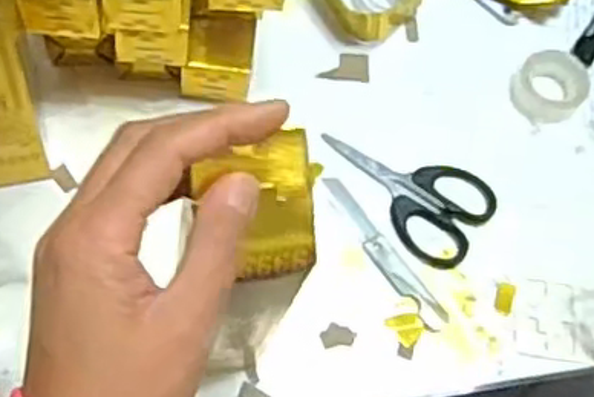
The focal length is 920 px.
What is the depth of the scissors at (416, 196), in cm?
57.1
